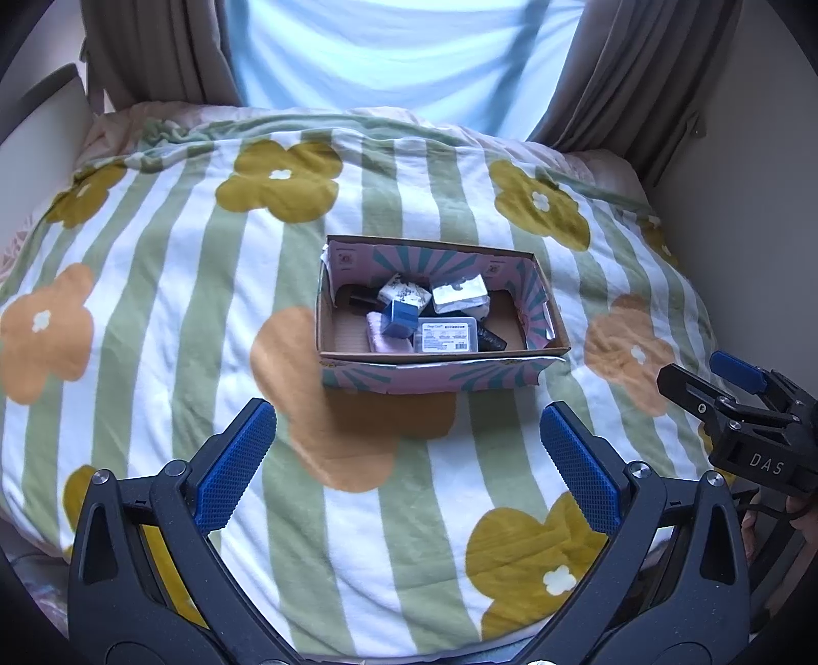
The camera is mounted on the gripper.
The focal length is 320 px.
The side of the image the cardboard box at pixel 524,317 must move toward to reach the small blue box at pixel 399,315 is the left.
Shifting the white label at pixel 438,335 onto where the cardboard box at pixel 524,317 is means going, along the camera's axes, 6 inches to the right, 1 inch up and 2 inches forward.
